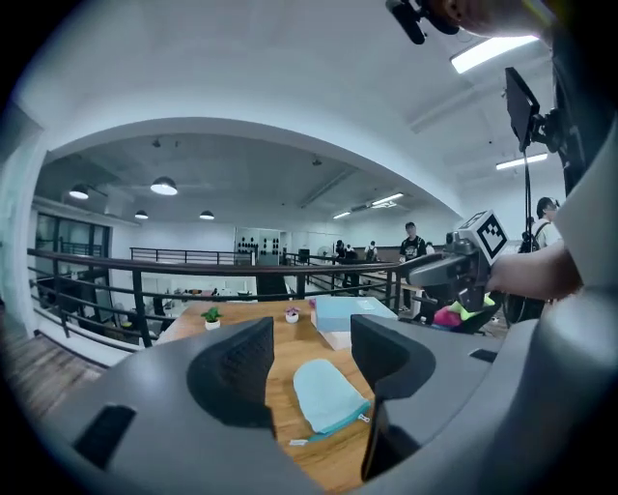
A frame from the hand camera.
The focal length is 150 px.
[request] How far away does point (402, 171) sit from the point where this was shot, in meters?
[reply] 1.63 m
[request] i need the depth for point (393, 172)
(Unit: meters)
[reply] 1.56 m
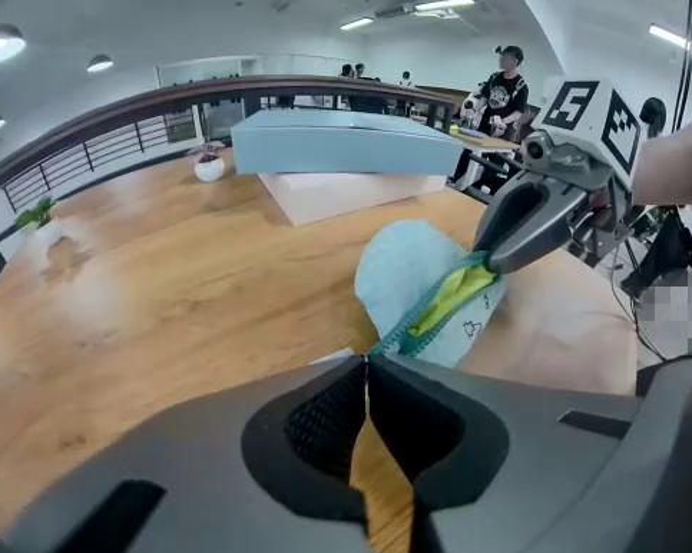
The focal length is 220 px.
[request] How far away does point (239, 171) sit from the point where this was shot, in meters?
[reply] 0.24 m
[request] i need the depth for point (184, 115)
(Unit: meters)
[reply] 3.93 m
